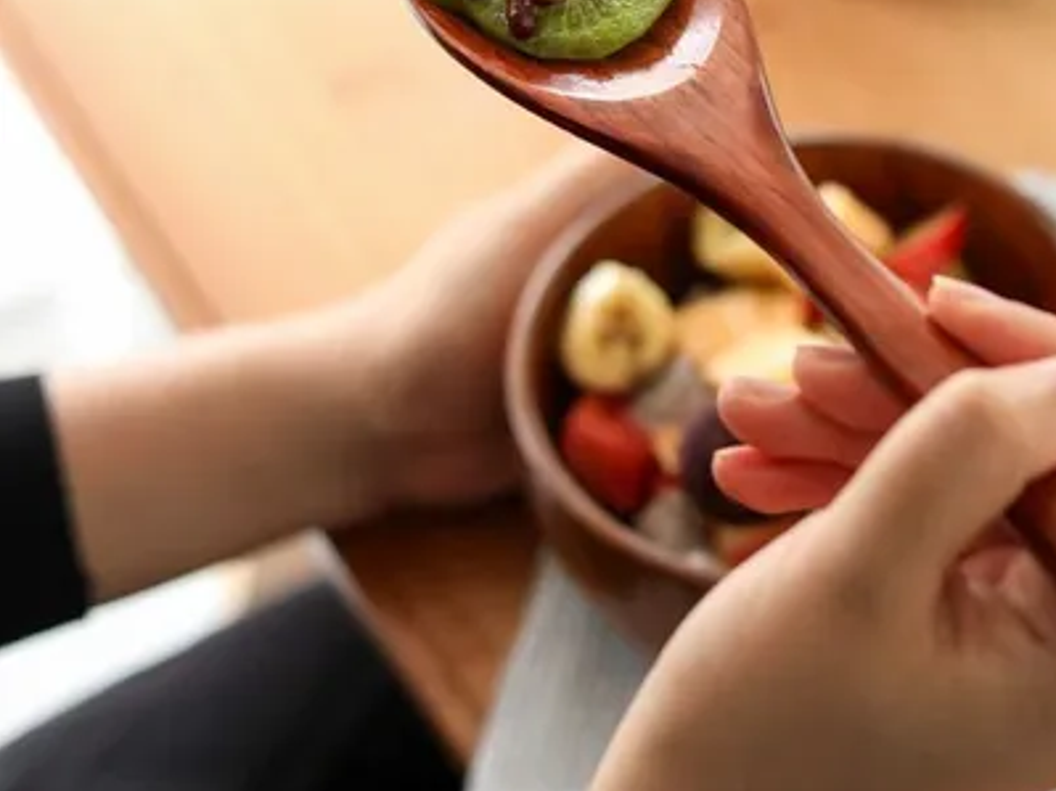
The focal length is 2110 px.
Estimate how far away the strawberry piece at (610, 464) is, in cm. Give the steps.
Edges: (569, 406), (651, 499)
Physical size ≈ 2.9 cm
Size in pixels = √((651 - 569)² + (499 - 406)²) = 124 px
Depth = focal length · physical size / size in pixels = 2110 · 2.9 / 124 = 49.3 cm
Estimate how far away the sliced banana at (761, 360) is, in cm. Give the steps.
Edges: (706, 379), (817, 338)
Physical size ≈ 2.9 cm
Size in pixels = √((817 - 706)² + (379 - 338)²) = 118 px
Depth = focal length · physical size / size in pixels = 2110 · 2.9 / 118 = 51.9 cm
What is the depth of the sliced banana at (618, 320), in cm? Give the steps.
Edges: (614, 260), (614, 396)
Physical size ≈ 3.3 cm
Size in pixels = 396 - 260 = 136 px
Depth = focal length · physical size / size in pixels = 2110 · 3.3 / 136 = 51.2 cm
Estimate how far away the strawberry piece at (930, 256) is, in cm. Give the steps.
Edges: (887, 266), (966, 216)
Physical size ≈ 2.3 cm
Size in pixels = √((966 - 887)² + (266 - 216)²) = 93 px
Depth = focal length · physical size / size in pixels = 2110 · 2.3 / 93 = 52.2 cm
